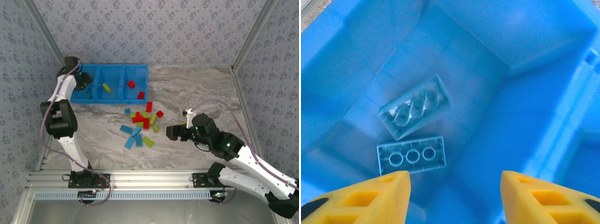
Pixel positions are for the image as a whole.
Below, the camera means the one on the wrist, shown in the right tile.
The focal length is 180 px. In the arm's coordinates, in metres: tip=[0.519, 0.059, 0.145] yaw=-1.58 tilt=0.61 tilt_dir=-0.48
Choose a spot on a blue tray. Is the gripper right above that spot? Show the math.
Blue tray: at (525, 46)
Spot straight below the gripper: (426, 155)
Gap right in the image ~ 0.098 m
Gap up in the image ~ 0.112 m
Image right, in the arm's axes = (cos(yaw), sin(yaw)) = (cos(-1.58), sin(-1.58)) = (-0.009, -1.000)
Image up, in the arm's axes = (-sin(yaw), cos(yaw)) = (1.000, -0.009)
Move = gap right * image right + gap up * image up = 0.098 * (-0.009, -1.000) + 0.112 * (1.000, -0.009) = (0.111, -0.099) m
Target = tip + move = (0.519, 0.059) + (0.111, -0.099) = (0.630, -0.040) m
Length of the move = sqrt(0.111**2 + (-0.099)**2) = 0.149 m
Lined up (within 0.02 m)? 0.149 >= 0.02, so no
